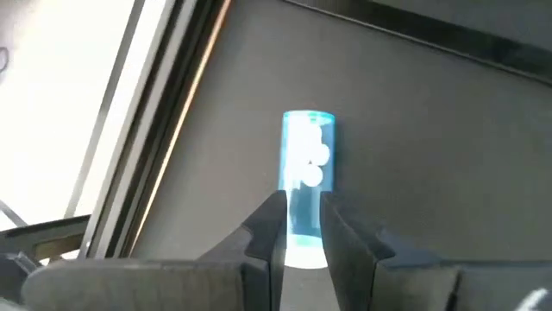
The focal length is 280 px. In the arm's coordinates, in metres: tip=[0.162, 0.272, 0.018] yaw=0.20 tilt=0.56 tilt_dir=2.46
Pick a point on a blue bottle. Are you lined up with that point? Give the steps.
Blue bottle: pixel (306, 164)
Where the gripper would land: (306, 206)
Error right in the picture ≈ -0.001 m
Error up in the picture ≈ 0.016 m
Picture right, in the arm's axes = (cos(yaw), sin(yaw)) = (cos(0.20), sin(0.20)) = (0.980, 0.199)
Picture up, in the arm's axes = (-sin(yaw), cos(yaw)) = (-0.199, 0.980)
Move = error right * picture right + error up * picture up = -0.001 * (0.980, 0.199) + 0.016 * (-0.199, 0.980) = (-0.004, 0.015) m
Target = tip + move = (0.162, 0.272) + (-0.004, 0.015) = (0.158, 0.287) m
Distance to move = sqrt((-0.004)^2 + 0.015^2) = 0.016 m
Lined up (within 0.02 m)? 0.016 < 0.02, so yes
